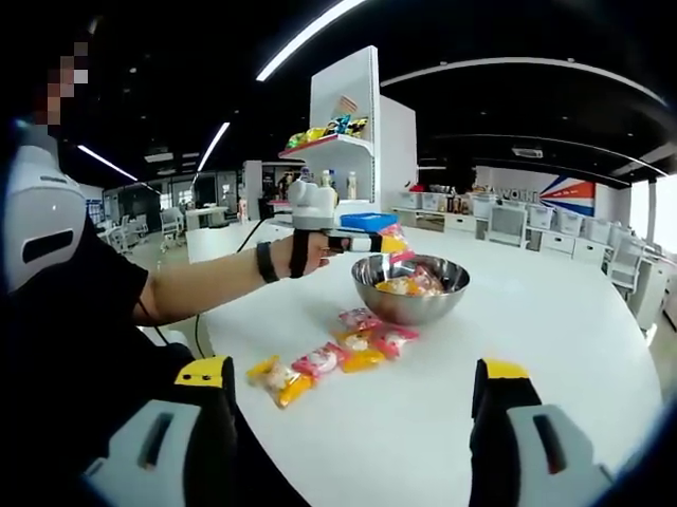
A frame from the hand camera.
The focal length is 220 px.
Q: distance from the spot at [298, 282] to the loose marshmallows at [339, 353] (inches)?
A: 11.7 in
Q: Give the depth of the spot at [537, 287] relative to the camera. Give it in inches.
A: 17.5 in
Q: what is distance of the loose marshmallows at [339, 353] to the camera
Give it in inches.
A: 10.6 in
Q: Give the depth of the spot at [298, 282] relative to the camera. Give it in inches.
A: 21.2 in
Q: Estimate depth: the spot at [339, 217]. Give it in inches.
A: 46.9 in
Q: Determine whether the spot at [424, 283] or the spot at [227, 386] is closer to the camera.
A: the spot at [227, 386]
